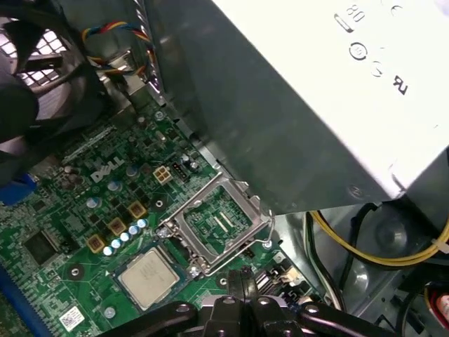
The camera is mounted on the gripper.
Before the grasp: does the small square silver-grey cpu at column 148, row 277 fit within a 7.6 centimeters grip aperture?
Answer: Yes
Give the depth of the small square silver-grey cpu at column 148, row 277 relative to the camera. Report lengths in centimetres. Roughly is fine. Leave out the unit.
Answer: 20
